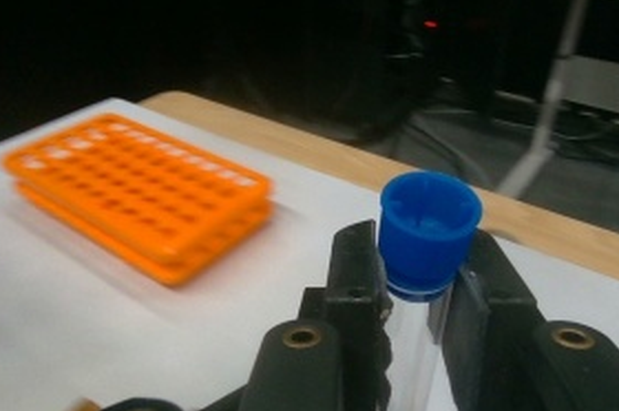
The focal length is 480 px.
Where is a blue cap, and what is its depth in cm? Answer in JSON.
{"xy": [432, 208], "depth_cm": 7.4}
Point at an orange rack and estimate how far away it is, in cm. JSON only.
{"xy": [162, 199], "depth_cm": 39.9}
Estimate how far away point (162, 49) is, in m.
1.461
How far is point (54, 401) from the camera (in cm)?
30.8
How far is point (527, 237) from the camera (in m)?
0.477
